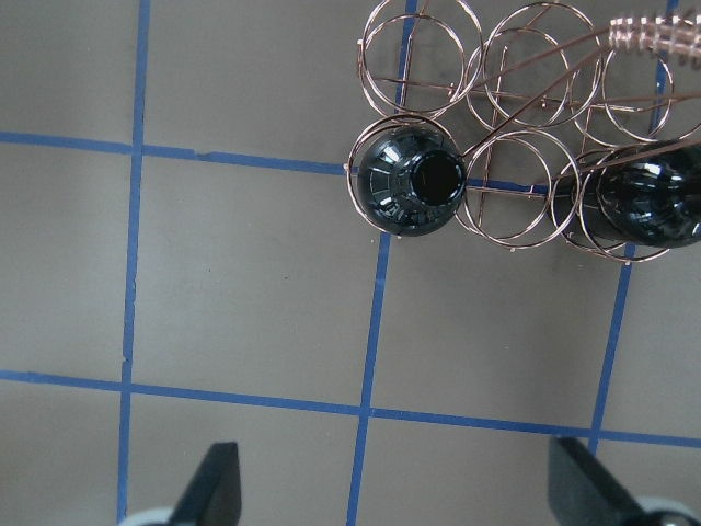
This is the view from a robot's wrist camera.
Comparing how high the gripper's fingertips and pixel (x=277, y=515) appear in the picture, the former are higher.
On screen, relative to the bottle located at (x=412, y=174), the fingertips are lower.
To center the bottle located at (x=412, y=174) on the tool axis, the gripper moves 1.5 centimetres to the right and 9.2 centimetres up.
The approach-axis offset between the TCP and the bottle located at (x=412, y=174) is 8.2 centimetres.
